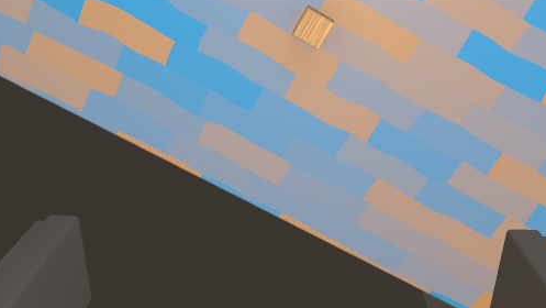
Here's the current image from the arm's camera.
Prompt: Looking at this photo, what's the depth of the block at column 313, row 28?
[1] 35.4cm
[2] 10.3cm
[3] 15.5cm
[4] 23.5cm
Response: [1] 35.4cm

Prompt: Relative to the camera, is the point at column 43, row 210 nearer than the point at column 444, row 44?
[1] No
[2] Yes
Response: [1] No

Prompt: Depth order question: does the point at column 74, row 128 come after the point at column 125, row 251 going away from the camera?
[1] Yes
[2] No
Response: [1] Yes

Prompt: Tell me the distance from the viewpoint to the point at column 198, row 52.
[1] 87.2cm
[2] 58.3cm
[3] 39.0cm
[4] 130.4cm
Response: [3] 39.0cm

Prompt: depth from camera for the point at column 375, row 97
[1] 9.5cm
[2] 39.2cm
[3] 19.3cm
[4] 79.7cm
Response: [2] 39.2cm

Prompt: What's the depth of the point at column 499, row 190 in this frame?
[1] 18.9cm
[2] 41.4cm
Response: [2] 41.4cm

